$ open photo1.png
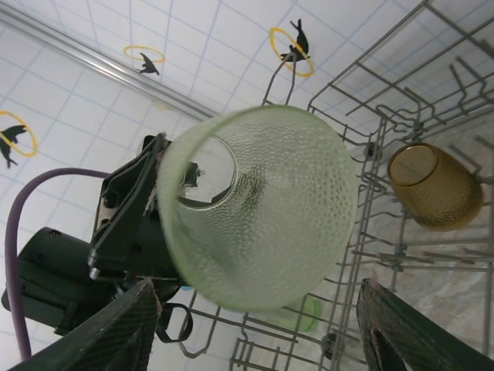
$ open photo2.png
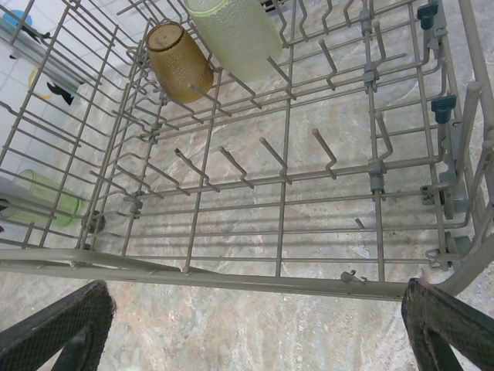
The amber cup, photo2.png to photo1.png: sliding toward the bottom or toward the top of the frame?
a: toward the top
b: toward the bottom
b: toward the bottom
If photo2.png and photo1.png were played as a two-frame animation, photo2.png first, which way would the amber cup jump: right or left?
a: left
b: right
b: right
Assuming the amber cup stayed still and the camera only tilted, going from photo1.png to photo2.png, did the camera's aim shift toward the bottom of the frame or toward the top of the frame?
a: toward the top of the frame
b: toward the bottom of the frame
b: toward the bottom of the frame
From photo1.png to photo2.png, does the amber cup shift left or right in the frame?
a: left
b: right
a: left
